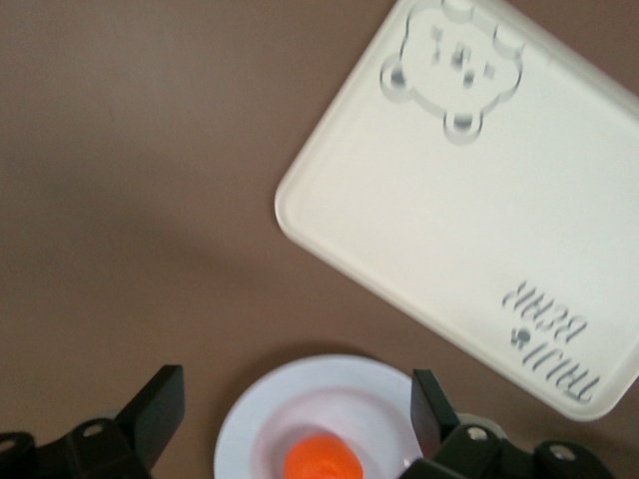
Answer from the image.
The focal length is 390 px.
**How far is the fingertip position from the orange?**
Measured from the fingertips, the orange is 23.1 centimeters away.

**Which way, and how far, should the hand shift sideways to be centered on the plate at pixel (353,398)?**
To be in line with the plate at pixel (353,398), the fingertips should slide 3.9 centimeters to the right.

